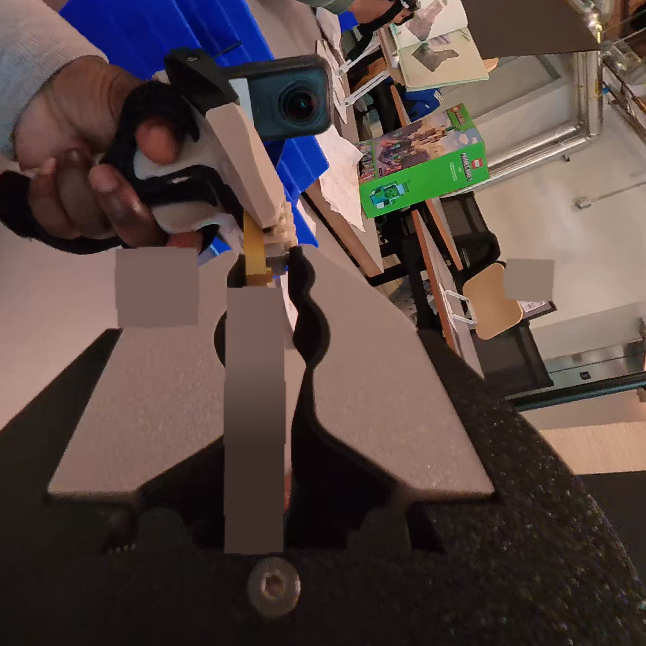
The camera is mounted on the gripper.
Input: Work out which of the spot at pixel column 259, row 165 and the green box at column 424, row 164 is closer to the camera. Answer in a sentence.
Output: In the comparison between the spot at pixel column 259, row 165 and the green box at column 424, row 164, the closer to the camera is the spot at pixel column 259, row 165.
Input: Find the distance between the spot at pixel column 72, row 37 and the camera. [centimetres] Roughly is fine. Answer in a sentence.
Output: The spot at pixel column 72, row 37 lies at roughly 19 centimeters from the camera.
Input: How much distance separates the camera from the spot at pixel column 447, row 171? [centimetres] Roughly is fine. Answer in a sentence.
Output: The distance between the lens and the spot at pixel column 447, row 171 is 90 centimeters.
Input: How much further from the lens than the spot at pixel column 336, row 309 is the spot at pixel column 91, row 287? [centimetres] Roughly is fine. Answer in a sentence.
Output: Along the optical axis, the spot at pixel column 91, row 287 is offset behind the spot at pixel column 336, row 309 by 18 centimeters.
